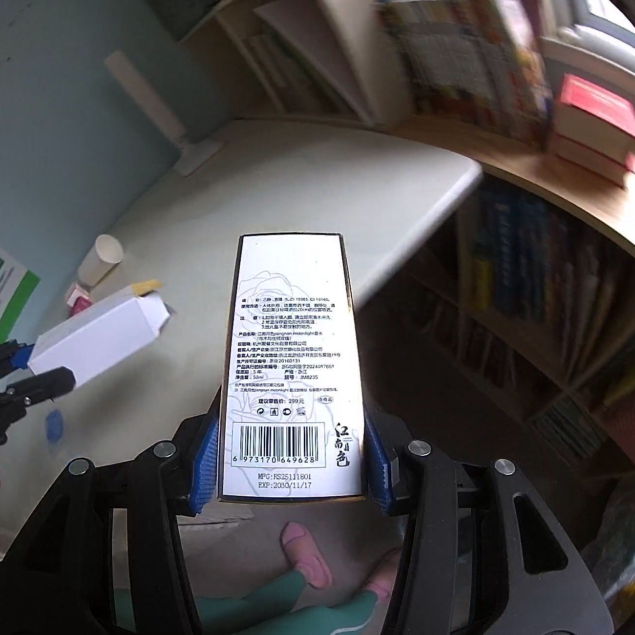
Would taping a card over the right half of the image leave the paper cup mostly uncovered? Answer: yes
In a selfie-style mirrored version of this photo, is the paper cup on the left side? Answer: no
From the viewpoint of someone looking out from the camera, is the blue packet at (x=54, y=425) on their left or right? Answer: left
